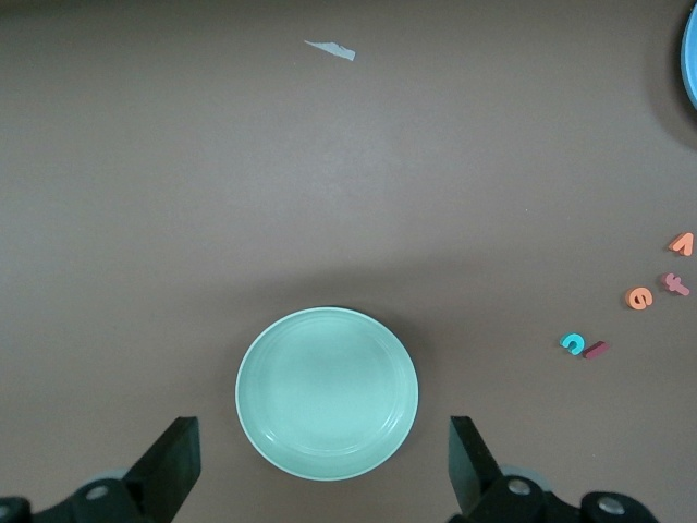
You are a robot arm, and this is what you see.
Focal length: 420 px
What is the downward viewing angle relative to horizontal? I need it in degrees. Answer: Approx. 84°.
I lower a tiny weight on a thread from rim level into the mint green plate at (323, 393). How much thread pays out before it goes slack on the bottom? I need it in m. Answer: Approx. 0.021m.
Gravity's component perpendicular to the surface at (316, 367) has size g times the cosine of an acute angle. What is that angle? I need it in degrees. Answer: Approx. 1°.
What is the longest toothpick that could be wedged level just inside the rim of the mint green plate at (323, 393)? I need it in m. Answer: Approx. 0.186m.
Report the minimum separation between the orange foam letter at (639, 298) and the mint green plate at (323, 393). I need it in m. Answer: Approx. 0.252m.
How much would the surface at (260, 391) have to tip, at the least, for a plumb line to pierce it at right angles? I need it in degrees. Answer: Approx. 27°.
